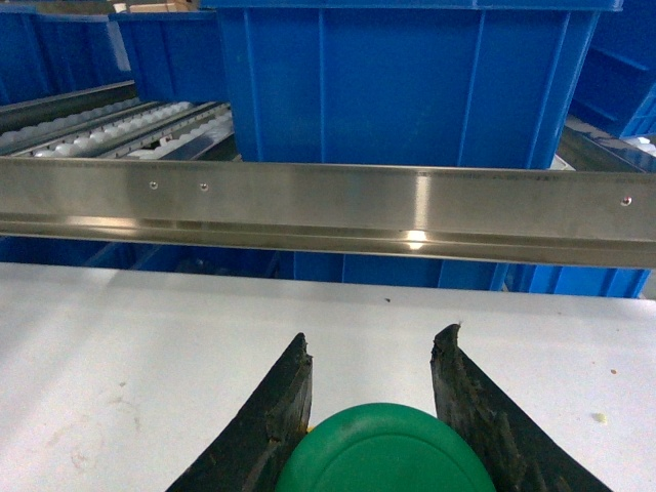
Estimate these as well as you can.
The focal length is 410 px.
Operator: which one is more distant the green button at column 384, row 451 or the spot at column 366, row 375
Robot: the spot at column 366, row 375
Operator: How far away from the viewer does the spot at column 109, row 473 sit? [m]
Robot: 0.346 metres
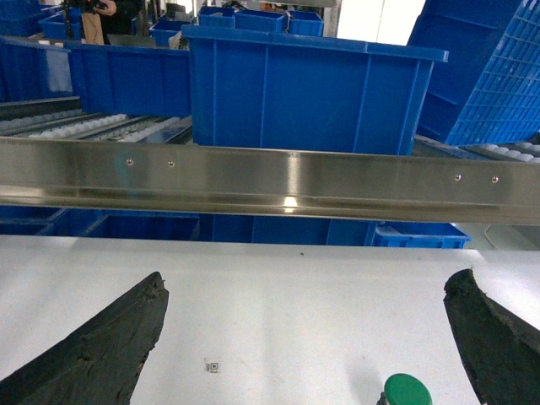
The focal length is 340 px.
Operator: which one is more distant the spot at column 261, row 366 or the green button at column 407, row 391
Robot: the spot at column 261, row 366
Operator: How far away from the viewer does the spot at column 402, row 324 sit? [m]
Robot: 0.441 metres
